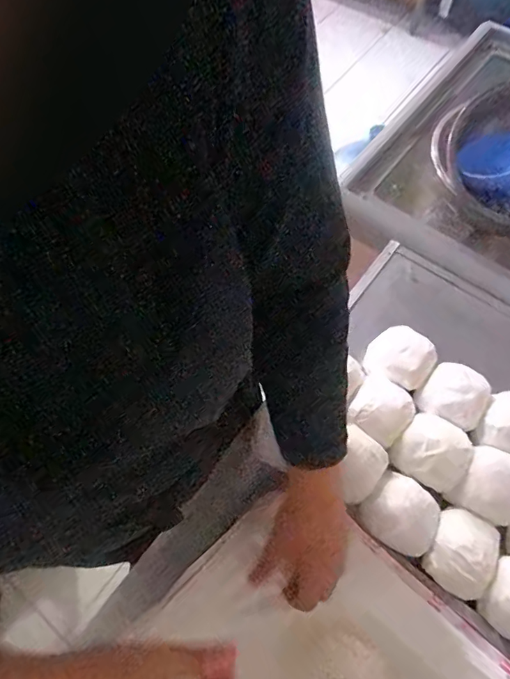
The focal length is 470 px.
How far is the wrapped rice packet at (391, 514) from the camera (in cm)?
51.0
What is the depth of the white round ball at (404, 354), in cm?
59.0
